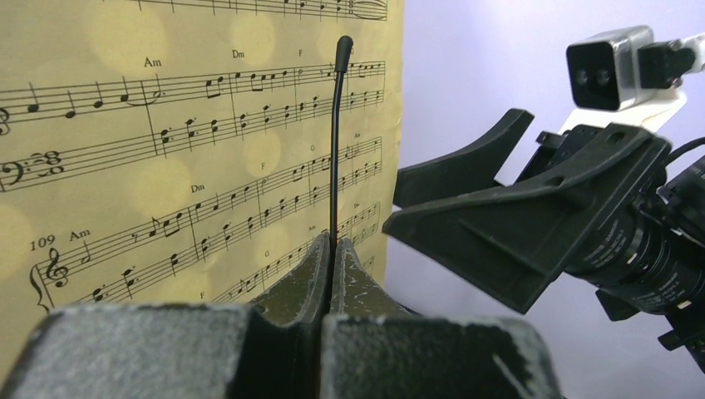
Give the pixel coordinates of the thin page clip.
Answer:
[335,140]

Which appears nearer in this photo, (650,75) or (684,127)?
(650,75)

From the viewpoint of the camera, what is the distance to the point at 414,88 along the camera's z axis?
64.6cm

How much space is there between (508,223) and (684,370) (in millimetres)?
642

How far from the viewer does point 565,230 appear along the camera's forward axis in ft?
0.572

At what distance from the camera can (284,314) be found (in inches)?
2.86

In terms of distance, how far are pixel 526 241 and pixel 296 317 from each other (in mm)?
147

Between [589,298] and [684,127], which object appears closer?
[684,127]

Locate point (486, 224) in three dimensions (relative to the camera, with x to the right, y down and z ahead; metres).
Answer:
(0.068, 0.012, 0.180)

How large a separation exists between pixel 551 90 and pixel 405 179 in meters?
0.406

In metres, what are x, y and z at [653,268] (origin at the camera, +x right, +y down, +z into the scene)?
(0.182, 0.040, 0.214)

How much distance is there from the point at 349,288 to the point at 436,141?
23.81 inches

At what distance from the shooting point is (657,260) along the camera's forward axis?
21.3 cm

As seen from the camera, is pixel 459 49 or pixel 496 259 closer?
pixel 496 259

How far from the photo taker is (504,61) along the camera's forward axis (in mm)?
548

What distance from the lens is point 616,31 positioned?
20.6cm

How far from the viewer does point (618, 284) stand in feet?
0.738

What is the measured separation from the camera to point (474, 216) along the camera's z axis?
180 mm
